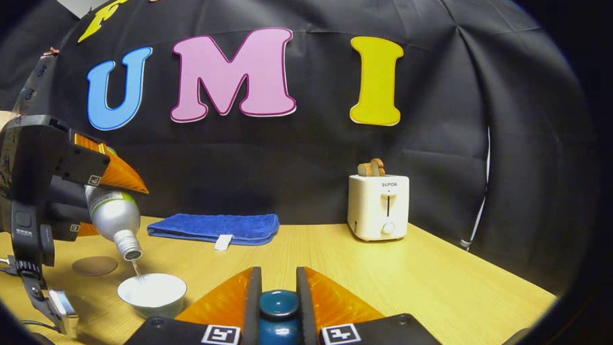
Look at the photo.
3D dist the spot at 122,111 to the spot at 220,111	370 mm
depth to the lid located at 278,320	85 mm
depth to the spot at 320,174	636 mm
